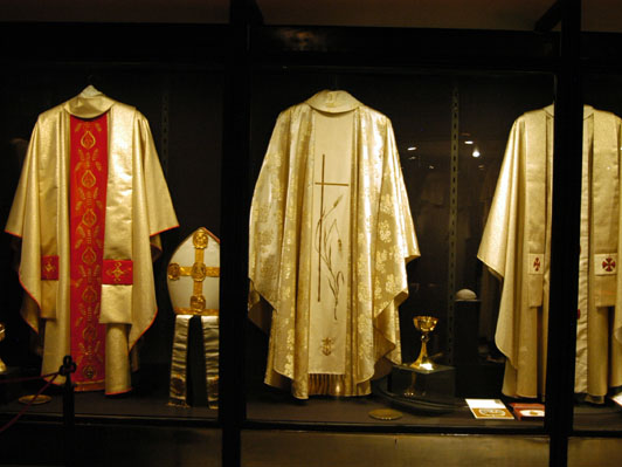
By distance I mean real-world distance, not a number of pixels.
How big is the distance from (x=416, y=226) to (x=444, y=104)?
74 centimetres

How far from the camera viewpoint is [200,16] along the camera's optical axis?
343cm

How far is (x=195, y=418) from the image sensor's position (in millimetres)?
3089

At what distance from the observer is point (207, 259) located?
336 cm

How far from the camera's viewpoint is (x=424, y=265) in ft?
11.6

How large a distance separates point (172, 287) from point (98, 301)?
0.47 meters

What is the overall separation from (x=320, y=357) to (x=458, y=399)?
82 centimetres

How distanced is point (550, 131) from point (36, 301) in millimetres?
3100

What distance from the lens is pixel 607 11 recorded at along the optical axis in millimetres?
3280

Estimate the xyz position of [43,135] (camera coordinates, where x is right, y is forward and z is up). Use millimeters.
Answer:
(-1566, 3483, 576)

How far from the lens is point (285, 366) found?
3334 mm

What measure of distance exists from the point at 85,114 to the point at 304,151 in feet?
4.28

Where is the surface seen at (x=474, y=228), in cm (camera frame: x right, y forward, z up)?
(98, 351, 3)

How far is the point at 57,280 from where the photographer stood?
137 inches

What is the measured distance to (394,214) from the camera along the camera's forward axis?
3.44 m

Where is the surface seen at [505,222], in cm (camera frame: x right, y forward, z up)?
(115, 345, 6)

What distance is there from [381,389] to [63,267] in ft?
6.46

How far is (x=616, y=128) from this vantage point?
134 inches
